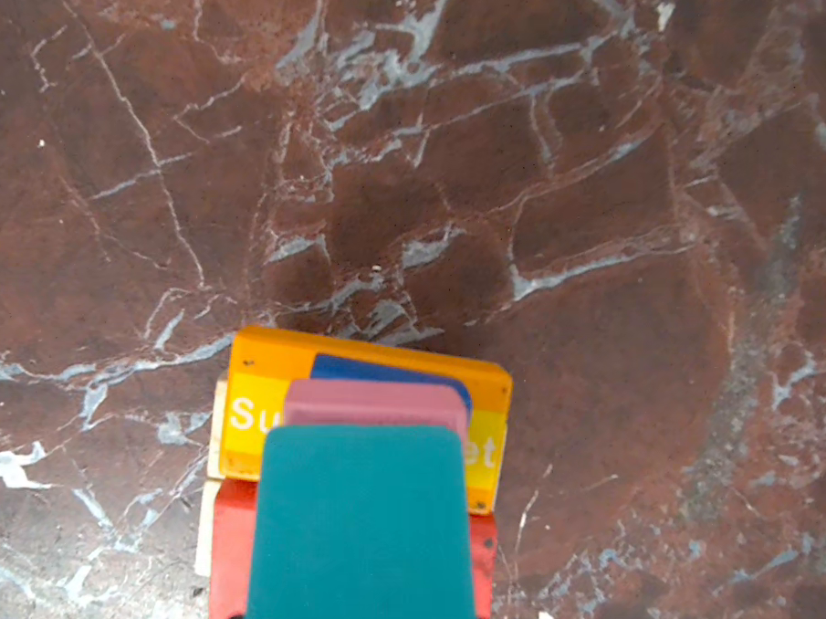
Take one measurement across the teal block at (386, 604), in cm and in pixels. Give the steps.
True size ≈ 2.9 cm
Endpoints: (248, 605), (474, 604)
Apparent size = √((474 − 248)² + (605 − 604)²) = 226 px
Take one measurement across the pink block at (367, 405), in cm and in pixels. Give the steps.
True size ≈ 3.1 cm
Endpoints: (286, 398), (466, 414)
Apparent size = √((466 − 286)² + (414 − 398)²) = 181 px
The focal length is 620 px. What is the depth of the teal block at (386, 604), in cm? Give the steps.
Distance from the camera = focal length × true size / apparent size = 620 × 2.9 / 226 = 8.0 cm
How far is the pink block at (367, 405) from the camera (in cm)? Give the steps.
Distance from the camera = focal length × true size / apparent size = 620 × 3.1 / 181 = 10.6 cm
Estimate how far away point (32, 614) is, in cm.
18.0
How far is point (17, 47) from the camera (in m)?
0.163
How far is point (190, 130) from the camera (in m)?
0.165
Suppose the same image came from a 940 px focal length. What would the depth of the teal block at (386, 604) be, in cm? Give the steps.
Distance from the camera = focal length × true size / apparent size = 940 × 2.9 / 226 = 12.1 cm
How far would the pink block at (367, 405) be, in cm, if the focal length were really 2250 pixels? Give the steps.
Distance from the camera = focal length × true size / apparent size = 2250 × 3.1 / 181 = 38.5 cm
